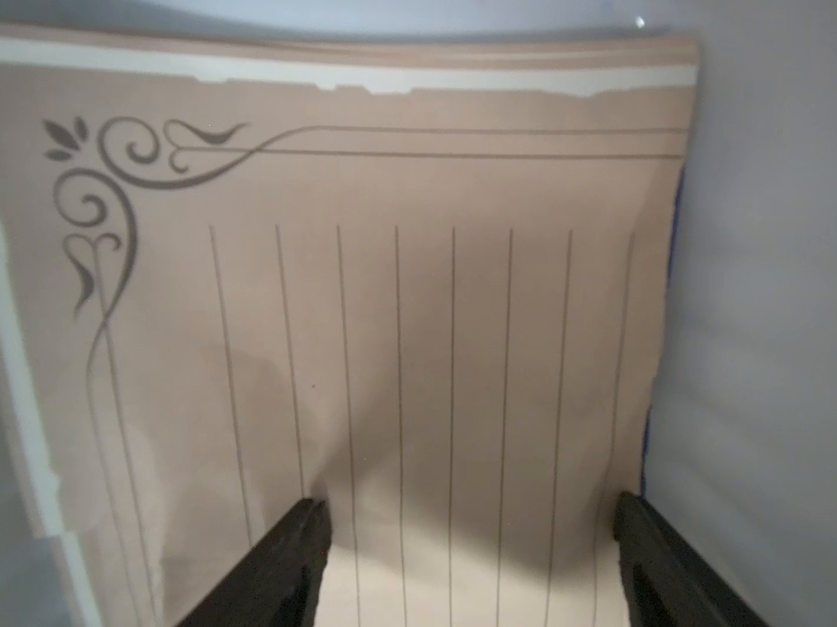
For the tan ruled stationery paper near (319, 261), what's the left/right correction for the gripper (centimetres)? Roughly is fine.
Left by 3 centimetres.
